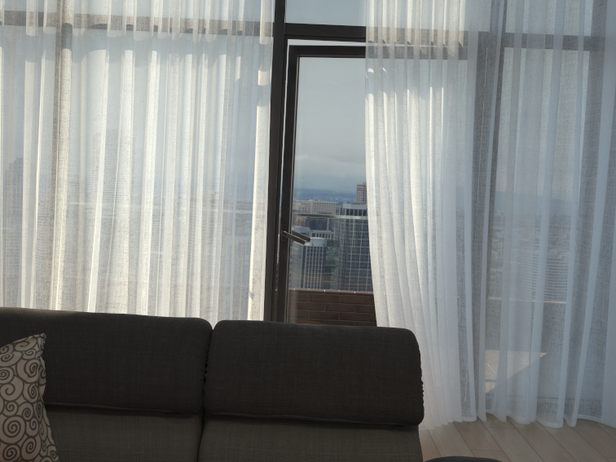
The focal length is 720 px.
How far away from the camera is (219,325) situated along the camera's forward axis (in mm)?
2267

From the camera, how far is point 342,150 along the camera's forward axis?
4.14m

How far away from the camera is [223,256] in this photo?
3.75m

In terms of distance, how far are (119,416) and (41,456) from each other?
243 millimetres

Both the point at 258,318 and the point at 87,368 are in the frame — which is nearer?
the point at 87,368

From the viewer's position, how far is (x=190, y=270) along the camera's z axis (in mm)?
3786

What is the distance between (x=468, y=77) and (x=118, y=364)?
7.73 feet

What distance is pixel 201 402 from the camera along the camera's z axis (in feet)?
6.96

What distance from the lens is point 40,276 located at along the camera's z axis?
3.75m

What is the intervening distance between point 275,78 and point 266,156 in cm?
49

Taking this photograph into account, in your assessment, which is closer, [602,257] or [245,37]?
[245,37]

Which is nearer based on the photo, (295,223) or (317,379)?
(317,379)

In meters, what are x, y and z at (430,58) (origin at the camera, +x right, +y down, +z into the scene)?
(0.64, -0.90, 3.76)

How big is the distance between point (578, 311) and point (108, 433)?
2.63 meters

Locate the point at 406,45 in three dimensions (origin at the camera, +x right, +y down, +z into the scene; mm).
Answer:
(493, -934, 3624)

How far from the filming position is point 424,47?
11.9 feet

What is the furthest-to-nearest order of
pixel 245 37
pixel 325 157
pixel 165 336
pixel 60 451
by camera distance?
pixel 325 157 → pixel 245 37 → pixel 165 336 → pixel 60 451

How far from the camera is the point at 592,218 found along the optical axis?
147 inches

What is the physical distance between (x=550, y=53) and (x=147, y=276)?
7.76 feet

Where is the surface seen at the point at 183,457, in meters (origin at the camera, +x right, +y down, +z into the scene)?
(-0.35, 0.64, 2.05)

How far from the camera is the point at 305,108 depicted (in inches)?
164

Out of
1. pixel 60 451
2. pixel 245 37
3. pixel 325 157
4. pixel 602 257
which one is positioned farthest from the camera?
pixel 325 157

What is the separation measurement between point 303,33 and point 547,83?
1.30 meters
